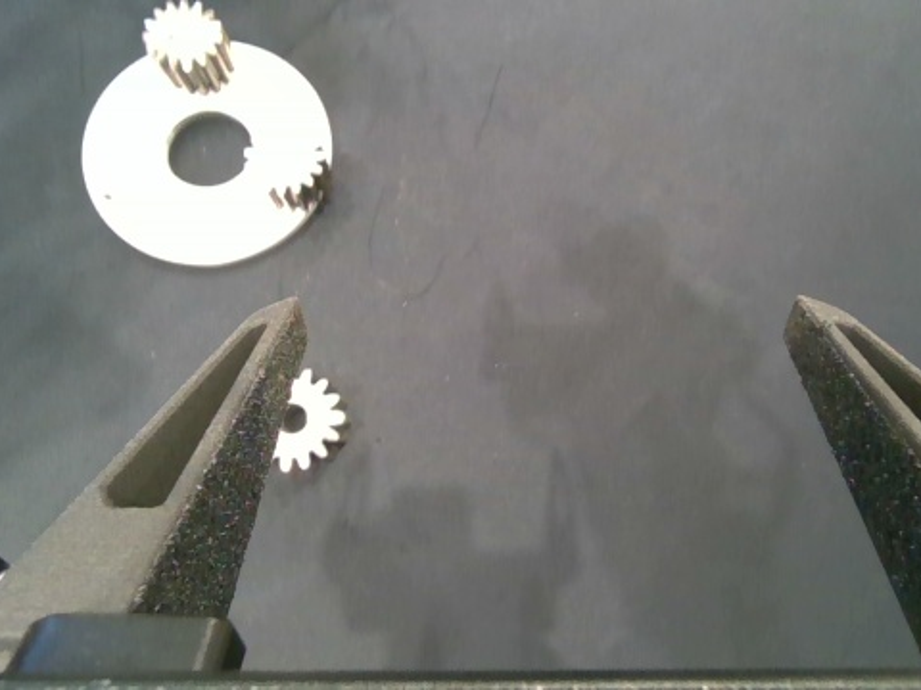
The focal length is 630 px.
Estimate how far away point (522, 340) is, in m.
0.35
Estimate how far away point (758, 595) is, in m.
0.34
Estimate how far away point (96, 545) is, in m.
0.07
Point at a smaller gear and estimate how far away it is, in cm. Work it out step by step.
Position in the image: (298, 171)
Edges: (263, 178), (329, 178)
Size in pixels = 329 − 263 = 66 px
Real size ≈ 3.4 cm
Distance = focal length × real size / size in pixels = 630 × 3.4 / 66 = 32.5 cm
